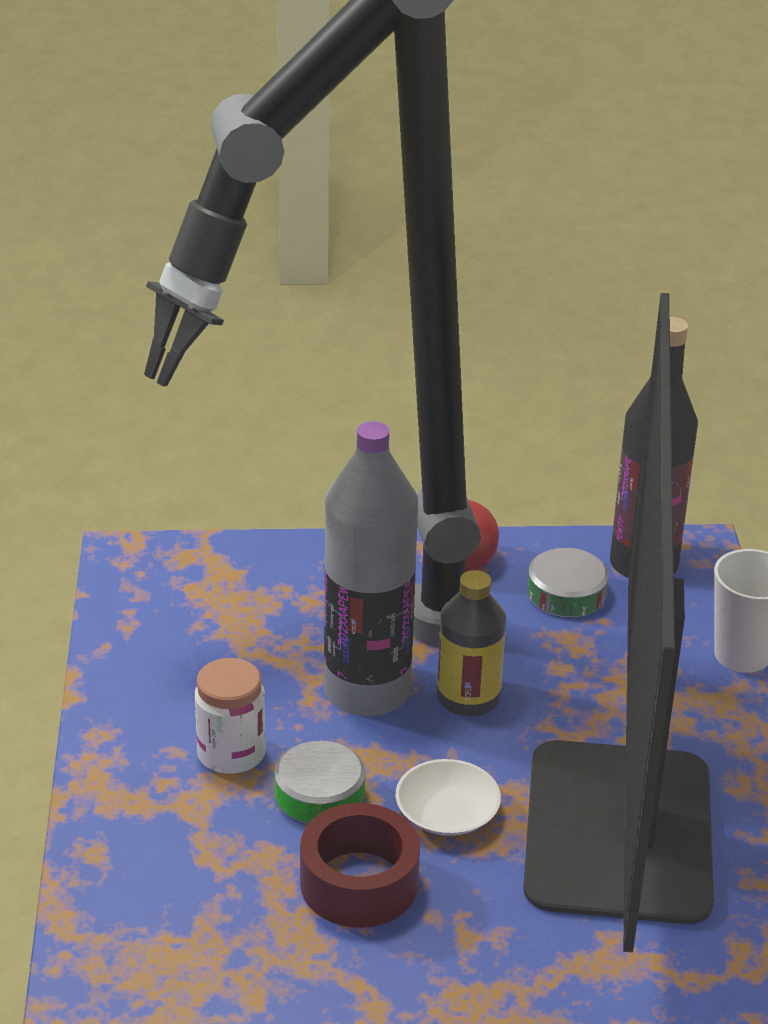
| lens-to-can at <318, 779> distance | 1.9 m |
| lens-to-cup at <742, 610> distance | 2.0 m |
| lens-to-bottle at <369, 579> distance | 1.9 m |
